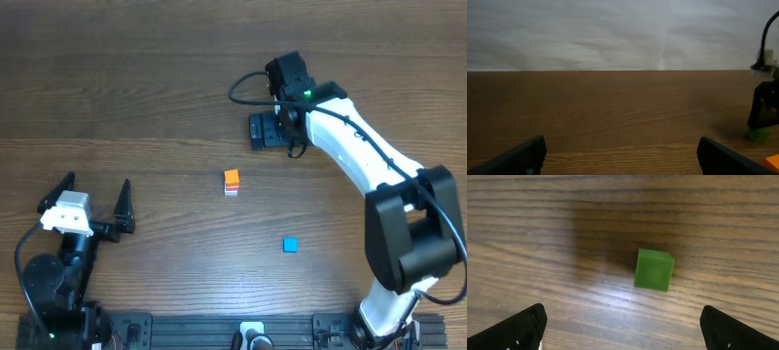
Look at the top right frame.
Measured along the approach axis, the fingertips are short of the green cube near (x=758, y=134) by 20.4 cm.
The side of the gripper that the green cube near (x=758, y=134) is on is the right.
